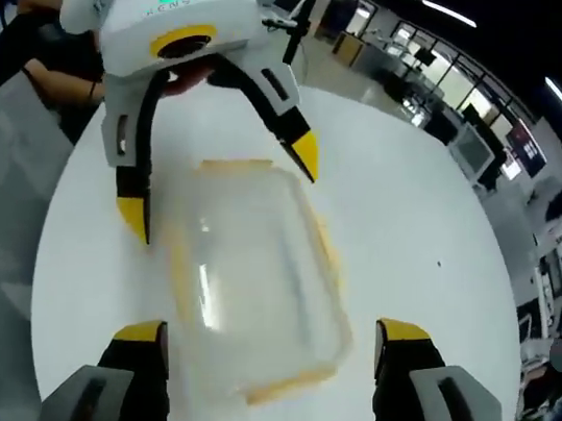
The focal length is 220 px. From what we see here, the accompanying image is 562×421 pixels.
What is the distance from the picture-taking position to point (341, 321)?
0.211 meters

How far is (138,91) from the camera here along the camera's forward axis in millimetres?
95

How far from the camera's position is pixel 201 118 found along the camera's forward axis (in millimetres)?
315

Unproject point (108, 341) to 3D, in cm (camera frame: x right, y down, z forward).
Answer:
(-15.1, 11.5, 12.4)

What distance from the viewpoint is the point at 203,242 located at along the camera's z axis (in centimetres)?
21.1

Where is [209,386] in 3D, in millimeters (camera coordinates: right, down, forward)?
(-60, 150, 137)

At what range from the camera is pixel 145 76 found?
9.0cm

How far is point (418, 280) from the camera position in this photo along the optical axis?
28.3cm

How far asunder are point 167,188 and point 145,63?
18.1 cm

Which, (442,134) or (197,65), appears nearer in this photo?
(197,65)

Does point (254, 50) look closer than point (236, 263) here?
Yes

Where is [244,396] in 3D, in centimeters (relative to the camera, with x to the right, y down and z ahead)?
(-3.0, 16.3, 14.1)

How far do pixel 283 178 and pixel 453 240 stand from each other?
416 mm

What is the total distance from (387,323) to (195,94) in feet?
1.425

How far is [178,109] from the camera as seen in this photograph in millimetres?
313

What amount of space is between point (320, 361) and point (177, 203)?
0.737 feet

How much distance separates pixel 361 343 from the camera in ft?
0.666

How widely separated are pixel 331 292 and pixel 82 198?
0.310 meters

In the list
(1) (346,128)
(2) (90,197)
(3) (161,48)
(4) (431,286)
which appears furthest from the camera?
(1) (346,128)

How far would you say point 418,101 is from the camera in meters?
3.443

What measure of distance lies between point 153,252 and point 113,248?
4.6 cm

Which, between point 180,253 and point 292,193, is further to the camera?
point 292,193

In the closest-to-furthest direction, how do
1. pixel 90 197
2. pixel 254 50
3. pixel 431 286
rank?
pixel 254 50 < pixel 90 197 < pixel 431 286
